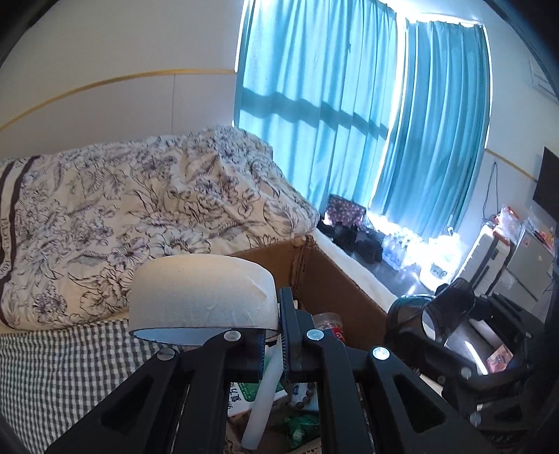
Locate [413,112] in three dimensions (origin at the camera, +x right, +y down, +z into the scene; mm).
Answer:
(1316, -1176, 1410)

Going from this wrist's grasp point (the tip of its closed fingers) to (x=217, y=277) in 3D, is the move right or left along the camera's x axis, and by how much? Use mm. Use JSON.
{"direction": "left", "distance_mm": 22}

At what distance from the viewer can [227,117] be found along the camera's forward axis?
3.293 ft

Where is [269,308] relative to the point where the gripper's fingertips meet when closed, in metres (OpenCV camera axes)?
(0.000, -0.004, -0.037)

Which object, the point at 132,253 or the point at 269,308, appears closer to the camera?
the point at 269,308

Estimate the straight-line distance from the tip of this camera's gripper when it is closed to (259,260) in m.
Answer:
0.201

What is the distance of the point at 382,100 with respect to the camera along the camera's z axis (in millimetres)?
1419

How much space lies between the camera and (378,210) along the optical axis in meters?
2.072

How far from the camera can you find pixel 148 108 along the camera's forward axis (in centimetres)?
77.9

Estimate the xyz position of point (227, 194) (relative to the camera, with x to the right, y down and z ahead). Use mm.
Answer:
(-104, -108, 503)

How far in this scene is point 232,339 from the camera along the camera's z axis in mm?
76

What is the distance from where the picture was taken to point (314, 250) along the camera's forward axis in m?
0.340

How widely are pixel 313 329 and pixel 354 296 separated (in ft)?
0.728

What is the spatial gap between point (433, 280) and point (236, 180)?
158.6 centimetres

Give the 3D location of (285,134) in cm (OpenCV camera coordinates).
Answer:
(9.3, -68.5, 128.9)

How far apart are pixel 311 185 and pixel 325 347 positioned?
5.480 ft

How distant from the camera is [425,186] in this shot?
1563 millimetres

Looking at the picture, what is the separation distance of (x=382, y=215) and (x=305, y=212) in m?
1.849

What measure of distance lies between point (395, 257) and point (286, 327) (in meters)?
1.695

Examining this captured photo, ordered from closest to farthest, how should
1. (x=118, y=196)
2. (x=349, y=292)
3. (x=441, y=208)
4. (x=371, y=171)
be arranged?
(x=349, y=292) < (x=118, y=196) < (x=441, y=208) < (x=371, y=171)

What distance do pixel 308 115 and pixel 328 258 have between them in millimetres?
1297

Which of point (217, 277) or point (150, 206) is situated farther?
point (150, 206)

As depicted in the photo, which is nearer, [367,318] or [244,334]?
[244,334]

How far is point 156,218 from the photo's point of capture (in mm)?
466

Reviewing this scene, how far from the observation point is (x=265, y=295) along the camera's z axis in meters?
0.096

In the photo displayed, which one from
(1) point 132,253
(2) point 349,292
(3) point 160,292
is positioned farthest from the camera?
(1) point 132,253

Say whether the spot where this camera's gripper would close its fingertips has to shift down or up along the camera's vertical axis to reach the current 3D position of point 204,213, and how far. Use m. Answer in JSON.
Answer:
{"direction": "up", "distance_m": 0.095}
